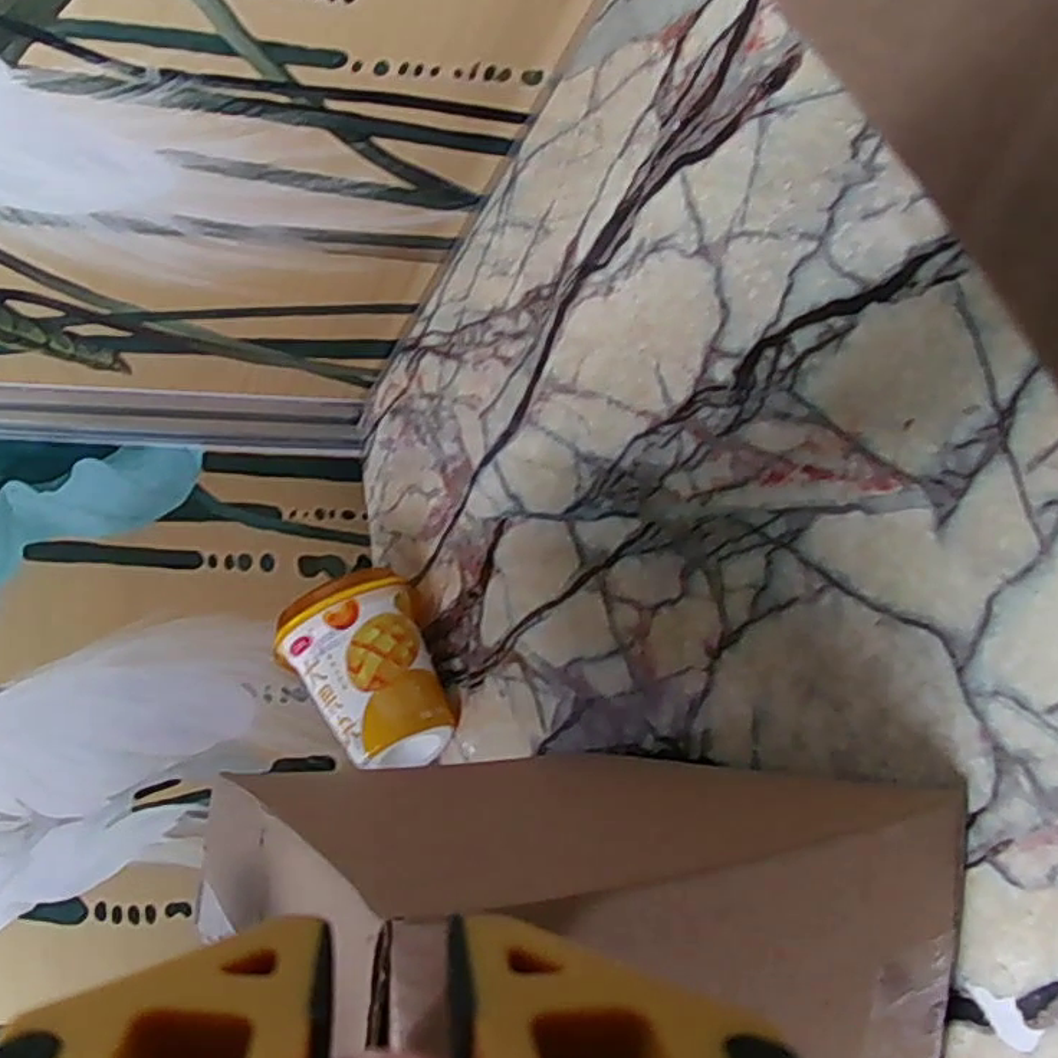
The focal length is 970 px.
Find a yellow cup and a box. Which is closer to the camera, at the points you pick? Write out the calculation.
Yellow cup: at (351, 641), depth ≈ 56.7 cm
Box: at (805, 902), depth ≈ 16.9 cm
Comparison: 16.9 < 56.7
Closer: box
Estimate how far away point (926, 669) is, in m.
0.234
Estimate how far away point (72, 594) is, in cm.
71.9
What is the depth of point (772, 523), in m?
0.307
